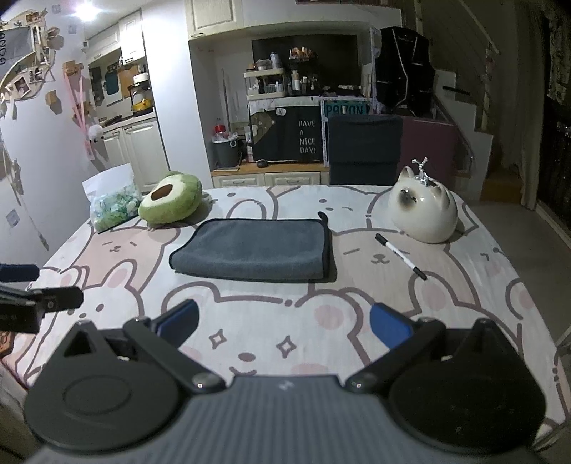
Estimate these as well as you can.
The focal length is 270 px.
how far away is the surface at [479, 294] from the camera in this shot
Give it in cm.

37.3 cm.

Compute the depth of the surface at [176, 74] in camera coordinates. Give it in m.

1.779 m.

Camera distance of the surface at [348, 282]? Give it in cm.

44.1 cm.

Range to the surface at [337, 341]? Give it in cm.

35.1 cm.

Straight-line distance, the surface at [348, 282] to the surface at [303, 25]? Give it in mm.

2096 mm.

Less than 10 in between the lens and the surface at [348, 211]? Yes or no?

No.

